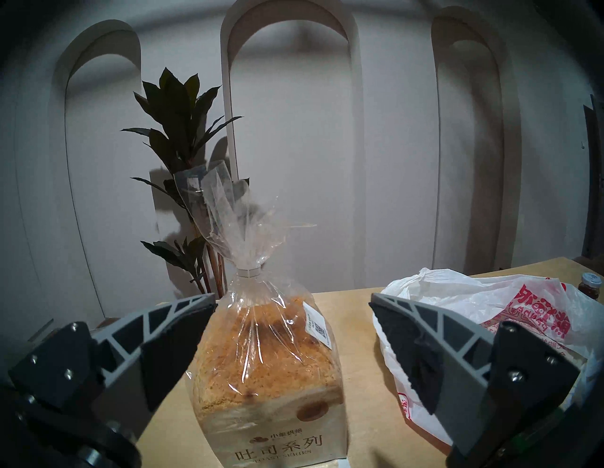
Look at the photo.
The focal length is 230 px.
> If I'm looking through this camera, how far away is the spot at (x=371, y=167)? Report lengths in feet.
4.5 ft
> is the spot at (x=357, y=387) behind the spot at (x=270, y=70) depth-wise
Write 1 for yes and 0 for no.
0
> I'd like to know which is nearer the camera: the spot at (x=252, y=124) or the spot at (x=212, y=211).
the spot at (x=212, y=211)
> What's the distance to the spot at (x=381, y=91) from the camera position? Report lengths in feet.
4.1 ft
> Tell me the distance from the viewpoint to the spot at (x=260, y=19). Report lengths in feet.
4.2 ft
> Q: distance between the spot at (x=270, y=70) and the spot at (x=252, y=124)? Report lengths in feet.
1.2 ft
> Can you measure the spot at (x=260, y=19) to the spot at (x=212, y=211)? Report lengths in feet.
5.8 ft
